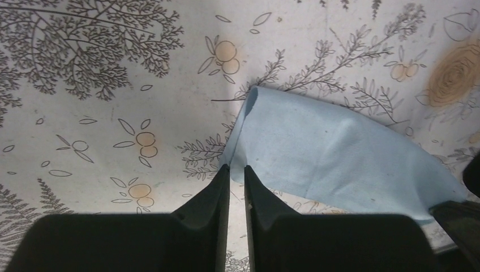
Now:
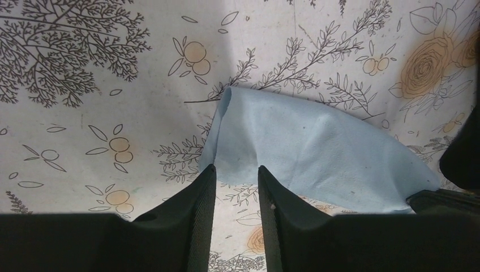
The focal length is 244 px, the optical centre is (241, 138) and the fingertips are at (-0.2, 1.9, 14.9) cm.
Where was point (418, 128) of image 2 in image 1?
[443, 137]
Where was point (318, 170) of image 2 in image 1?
[338, 176]
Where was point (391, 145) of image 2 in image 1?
[415, 153]
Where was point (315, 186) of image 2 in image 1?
[333, 192]
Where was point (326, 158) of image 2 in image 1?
[347, 164]
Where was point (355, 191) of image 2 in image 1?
[376, 199]
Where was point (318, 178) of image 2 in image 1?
[337, 184]
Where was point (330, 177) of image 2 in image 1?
[350, 184]
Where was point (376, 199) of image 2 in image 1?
[397, 207]
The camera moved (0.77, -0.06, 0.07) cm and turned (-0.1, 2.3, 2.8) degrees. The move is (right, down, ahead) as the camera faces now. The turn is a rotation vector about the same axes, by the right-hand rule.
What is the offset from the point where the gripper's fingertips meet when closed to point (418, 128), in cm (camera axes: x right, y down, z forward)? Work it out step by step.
In image 1: (443, 137)
Lens distortion: small
Corrected for the turn = (443, 137) rotated by (0.1, -2.3, -2.8) degrees = (427, 127)
Parallax in x = 427 - 418 = 9 px, too small to triangulate
Depth ≈ 19.3 cm
Right of the camera ≈ 14.2 cm
Down from the camera ≈ -0.8 cm
Offset = (right, down, depth) - fingertips = (14.2, -0.8, 19.3) - (-0.2, 1.9, 14.9) = (14.4, -2.7, 4.4) cm
Between the fingers? no
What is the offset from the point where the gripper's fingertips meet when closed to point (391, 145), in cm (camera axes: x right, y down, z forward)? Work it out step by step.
In image 1: (415, 153)
Lens distortion: small, but the parallax is too slight for a reliable depth
Depth ≈ 14.7 cm
Right of the camera = (x - centre x) · depth / focal length = (391 - 241) · 14.7 / 244 = 9.0 cm
Down from the camera = (y - centre y) · depth / focal length = (145 - 138) · 14.7 / 244 = 0.4 cm
Offset = (right, down, depth) - fingertips = (9.0, 0.4, 14.7) - (-0.2, 1.9, 14.9) = (9.2, -1.5, -0.2) cm
Between the fingers? no
